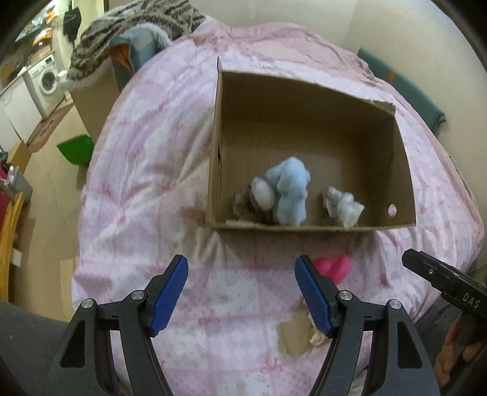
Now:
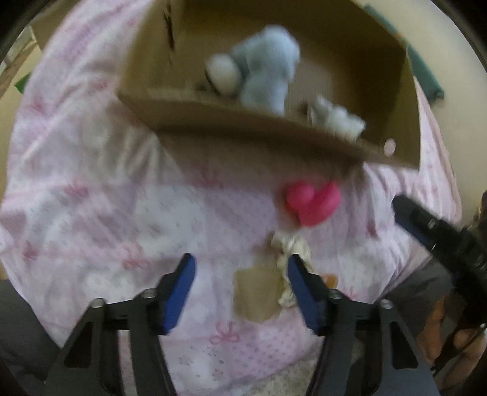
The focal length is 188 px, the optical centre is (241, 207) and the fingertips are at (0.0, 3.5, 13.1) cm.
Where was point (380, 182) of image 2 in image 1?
[390, 239]
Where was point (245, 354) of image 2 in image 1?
[285, 380]
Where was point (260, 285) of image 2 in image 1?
[296, 332]
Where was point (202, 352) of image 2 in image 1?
[254, 379]
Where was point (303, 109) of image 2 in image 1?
[320, 200]
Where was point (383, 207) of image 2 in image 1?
[394, 260]
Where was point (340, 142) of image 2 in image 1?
[346, 231]
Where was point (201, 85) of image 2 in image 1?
[248, 199]
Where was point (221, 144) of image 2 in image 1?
[265, 238]
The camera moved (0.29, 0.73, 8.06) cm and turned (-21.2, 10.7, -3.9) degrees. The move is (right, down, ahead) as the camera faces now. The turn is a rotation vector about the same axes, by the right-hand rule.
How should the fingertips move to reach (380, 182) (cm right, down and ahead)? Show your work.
Match in image 1: (390, 239)
Lens distortion: too large to triangulate
Depth ≈ 22.5 cm
Right of the camera ≈ 21.0 cm
Down from the camera ≈ -3.8 cm
Offset = (right, down, depth) − fingertips = (21.0, -3.8, 22.5) − (0.0, 3.5, 13.1) = (21.0, -7.3, 9.4) cm
Would closing now pinch that exact spot? no
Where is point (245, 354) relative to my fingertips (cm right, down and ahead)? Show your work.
Match in image 1: (285, 380)
Lens distortion: too large to triangulate
Depth ≈ 12.2 cm
Right of the camera ≈ 0.3 cm
Down from the camera ≈ 12.3 cm
Offset = (right, down, depth) − fingertips = (0.3, 12.3, 12.2) − (0.0, 3.5, 13.1) = (0.3, 8.8, -0.9) cm
Would closing now pinch that exact spot? no
